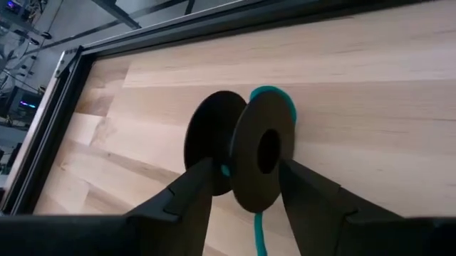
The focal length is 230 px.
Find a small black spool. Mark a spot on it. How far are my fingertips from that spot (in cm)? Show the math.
Where the fingertips would meet: pixel (249, 165), depth ~ 10.9 cm
Small black spool: pixel (263, 136), depth ~ 12.5 cm
Forward = object depth - fingertip depth = 12.5 - 10.9 = 1.6 cm
Right of the fingertips ~ 1.0 cm
Down from the fingertips ~ -1.3 cm
Total distance = sqrt(forward**2 + right**2 + down**2) = sqrt(1.6**2 + 1.0**2 + (-1.3)**2) = 2.3 cm
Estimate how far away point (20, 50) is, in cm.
383.6
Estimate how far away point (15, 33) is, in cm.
381.9
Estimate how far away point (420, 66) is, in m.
0.130
